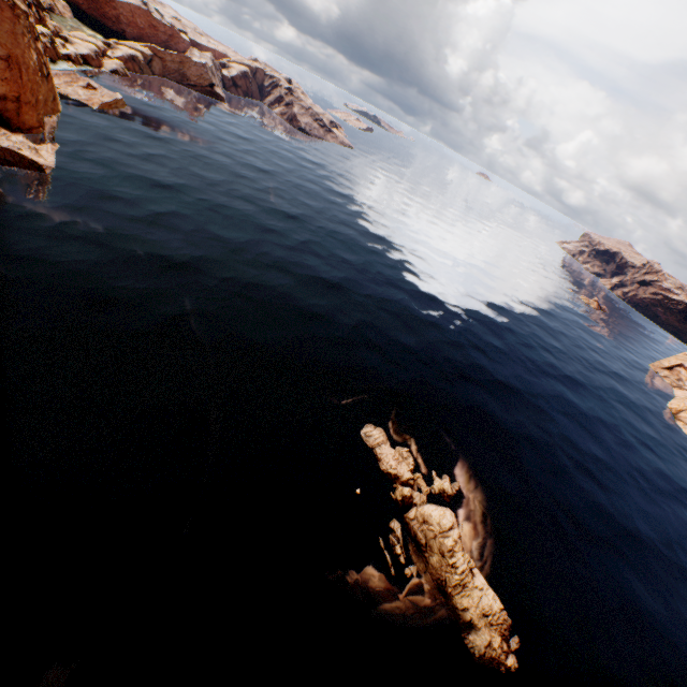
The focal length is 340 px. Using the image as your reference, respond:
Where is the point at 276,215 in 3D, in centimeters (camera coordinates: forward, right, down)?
(5791, -1131, -2162)

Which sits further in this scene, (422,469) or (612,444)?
(612,444)

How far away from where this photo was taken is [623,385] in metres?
65.8

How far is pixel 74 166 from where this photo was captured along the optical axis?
43.1 metres

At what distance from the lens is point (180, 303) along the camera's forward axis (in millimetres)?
33031

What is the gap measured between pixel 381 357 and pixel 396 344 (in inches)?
179

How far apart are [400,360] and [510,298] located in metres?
48.6

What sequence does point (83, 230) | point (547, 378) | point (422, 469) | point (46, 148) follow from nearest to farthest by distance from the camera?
point (422, 469) → point (83, 230) → point (46, 148) → point (547, 378)

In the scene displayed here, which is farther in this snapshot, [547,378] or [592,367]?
[592,367]

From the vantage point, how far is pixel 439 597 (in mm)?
22656

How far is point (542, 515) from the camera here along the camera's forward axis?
3195 cm

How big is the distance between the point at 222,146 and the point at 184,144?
1046 centimetres

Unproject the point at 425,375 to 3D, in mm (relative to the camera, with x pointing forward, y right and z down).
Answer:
(41062, 9817, 3785)

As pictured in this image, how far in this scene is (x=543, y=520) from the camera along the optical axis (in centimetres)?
3161

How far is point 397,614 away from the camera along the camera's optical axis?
68.6 ft

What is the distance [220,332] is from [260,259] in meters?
16.3

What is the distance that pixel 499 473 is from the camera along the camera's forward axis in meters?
33.8

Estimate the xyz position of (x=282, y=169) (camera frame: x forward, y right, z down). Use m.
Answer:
(78.81, -13.92, -40.02)

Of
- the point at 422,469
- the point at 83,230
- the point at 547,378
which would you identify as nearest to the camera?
the point at 422,469

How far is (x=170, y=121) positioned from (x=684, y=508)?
10630 centimetres

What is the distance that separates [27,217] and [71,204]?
17.2ft

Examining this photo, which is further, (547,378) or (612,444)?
(547,378)

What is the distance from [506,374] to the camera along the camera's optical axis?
4959 cm
